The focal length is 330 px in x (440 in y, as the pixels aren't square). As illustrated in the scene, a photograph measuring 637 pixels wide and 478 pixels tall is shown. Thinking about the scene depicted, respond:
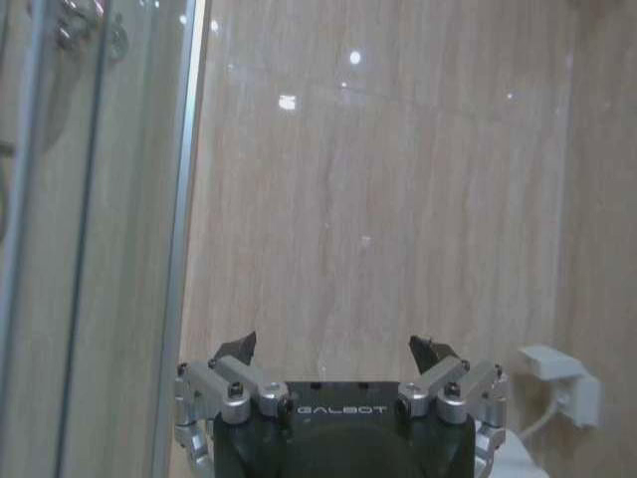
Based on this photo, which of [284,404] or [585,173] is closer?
[284,404]

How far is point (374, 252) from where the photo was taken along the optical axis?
709 mm

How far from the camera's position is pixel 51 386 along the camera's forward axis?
33.8 cm

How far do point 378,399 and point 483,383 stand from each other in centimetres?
4.6

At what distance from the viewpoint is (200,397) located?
14.2 centimetres

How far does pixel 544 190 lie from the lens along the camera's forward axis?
0.763 meters

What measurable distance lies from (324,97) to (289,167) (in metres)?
0.145

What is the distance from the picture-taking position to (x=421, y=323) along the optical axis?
28.00 inches

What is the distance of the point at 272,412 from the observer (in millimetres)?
121

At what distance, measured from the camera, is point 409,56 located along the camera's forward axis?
29.47 inches

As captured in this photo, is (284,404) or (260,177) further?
(260,177)

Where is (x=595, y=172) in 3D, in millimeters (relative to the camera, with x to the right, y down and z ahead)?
(658, -128, 779)

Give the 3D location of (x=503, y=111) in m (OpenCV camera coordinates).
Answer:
(0.427, -0.235, 0.765)

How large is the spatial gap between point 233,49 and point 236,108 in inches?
3.87

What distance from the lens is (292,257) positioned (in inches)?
27.14

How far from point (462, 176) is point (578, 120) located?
324 mm

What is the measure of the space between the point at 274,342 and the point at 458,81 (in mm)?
612

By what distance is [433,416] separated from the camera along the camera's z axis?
12.4 cm

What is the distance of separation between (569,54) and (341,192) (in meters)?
0.633

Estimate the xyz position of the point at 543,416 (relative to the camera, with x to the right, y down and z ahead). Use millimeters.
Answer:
(496, 291, 724)
